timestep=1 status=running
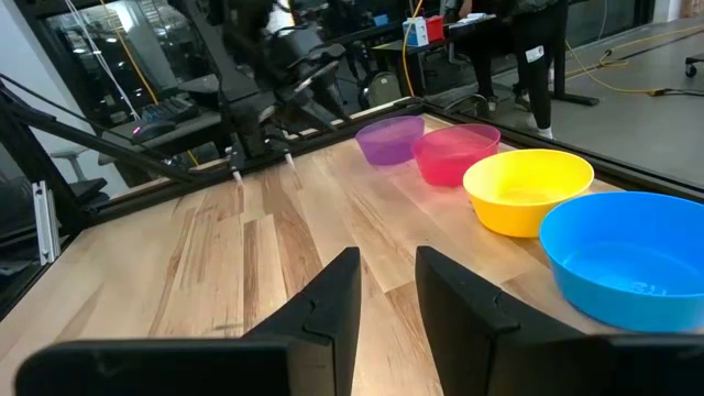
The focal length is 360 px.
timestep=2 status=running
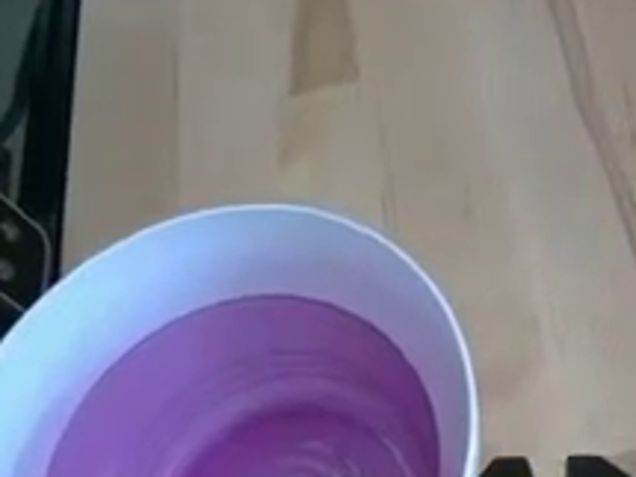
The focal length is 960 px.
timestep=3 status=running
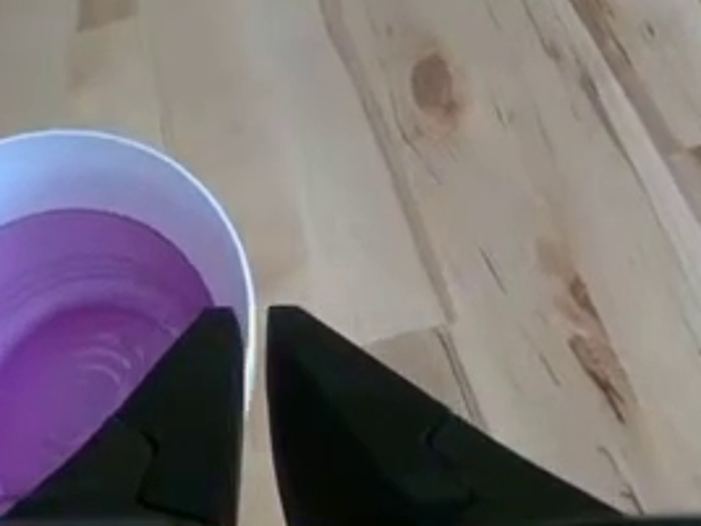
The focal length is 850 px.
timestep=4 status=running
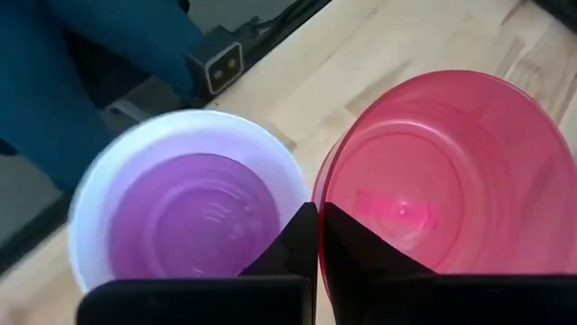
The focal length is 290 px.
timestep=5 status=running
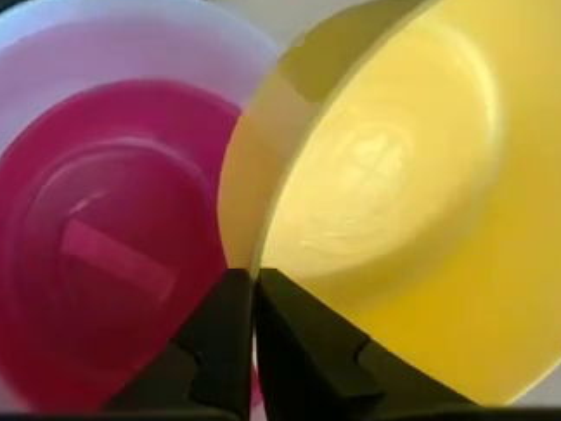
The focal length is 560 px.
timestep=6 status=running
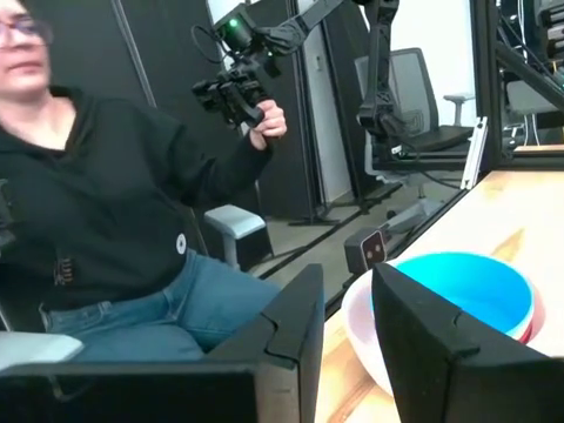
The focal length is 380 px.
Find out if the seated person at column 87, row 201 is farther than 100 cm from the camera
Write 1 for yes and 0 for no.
0
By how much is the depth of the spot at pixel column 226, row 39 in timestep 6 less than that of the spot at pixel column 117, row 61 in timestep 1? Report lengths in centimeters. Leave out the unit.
239.1
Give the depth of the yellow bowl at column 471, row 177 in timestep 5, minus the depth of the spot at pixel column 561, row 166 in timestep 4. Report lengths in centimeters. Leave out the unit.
4.0
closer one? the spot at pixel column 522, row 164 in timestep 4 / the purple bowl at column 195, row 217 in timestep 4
spot at pixel column 522, row 164 in timestep 4
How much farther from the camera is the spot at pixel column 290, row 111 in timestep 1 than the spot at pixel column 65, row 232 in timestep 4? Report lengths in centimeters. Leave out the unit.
25.7
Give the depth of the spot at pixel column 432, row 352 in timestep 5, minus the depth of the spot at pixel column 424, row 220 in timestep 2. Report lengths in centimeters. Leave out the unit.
-20.7
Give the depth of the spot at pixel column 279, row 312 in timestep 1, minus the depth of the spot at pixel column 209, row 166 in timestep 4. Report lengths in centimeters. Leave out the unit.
-17.7
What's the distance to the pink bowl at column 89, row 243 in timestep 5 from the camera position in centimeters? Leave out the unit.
20.9
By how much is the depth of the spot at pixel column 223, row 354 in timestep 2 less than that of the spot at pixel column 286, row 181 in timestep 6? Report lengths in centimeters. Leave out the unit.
302.9
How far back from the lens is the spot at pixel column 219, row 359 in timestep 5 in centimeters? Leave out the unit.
6.9
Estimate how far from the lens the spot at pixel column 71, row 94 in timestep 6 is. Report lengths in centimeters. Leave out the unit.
75.9
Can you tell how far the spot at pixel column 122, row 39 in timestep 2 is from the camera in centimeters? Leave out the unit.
48.6
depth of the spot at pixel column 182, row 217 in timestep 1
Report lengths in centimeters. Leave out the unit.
61.4
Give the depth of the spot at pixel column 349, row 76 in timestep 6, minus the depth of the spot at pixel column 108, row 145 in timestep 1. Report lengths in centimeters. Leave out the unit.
245.9
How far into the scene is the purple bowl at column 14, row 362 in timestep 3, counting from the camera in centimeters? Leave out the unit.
31.7
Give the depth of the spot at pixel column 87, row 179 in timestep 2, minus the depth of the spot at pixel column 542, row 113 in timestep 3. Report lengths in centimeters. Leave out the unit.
8.7
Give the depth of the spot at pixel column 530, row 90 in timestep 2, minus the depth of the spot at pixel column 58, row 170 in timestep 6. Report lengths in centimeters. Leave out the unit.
-30.8
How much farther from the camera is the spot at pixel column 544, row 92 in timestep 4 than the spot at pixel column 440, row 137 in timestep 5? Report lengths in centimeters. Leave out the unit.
22.1
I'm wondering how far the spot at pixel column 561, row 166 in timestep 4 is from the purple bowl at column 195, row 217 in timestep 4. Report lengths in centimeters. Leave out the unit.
24.3
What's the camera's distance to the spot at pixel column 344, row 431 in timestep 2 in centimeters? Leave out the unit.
32.2
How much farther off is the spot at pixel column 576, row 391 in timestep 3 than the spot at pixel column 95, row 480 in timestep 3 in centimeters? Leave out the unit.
24.2
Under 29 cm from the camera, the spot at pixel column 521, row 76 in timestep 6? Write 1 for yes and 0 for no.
0
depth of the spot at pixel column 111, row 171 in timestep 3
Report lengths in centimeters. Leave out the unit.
29.5
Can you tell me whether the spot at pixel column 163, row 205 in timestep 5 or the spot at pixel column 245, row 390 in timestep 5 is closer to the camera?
spot at pixel column 245, row 390 in timestep 5
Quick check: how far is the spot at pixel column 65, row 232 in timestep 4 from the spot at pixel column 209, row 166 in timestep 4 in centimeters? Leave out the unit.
12.8
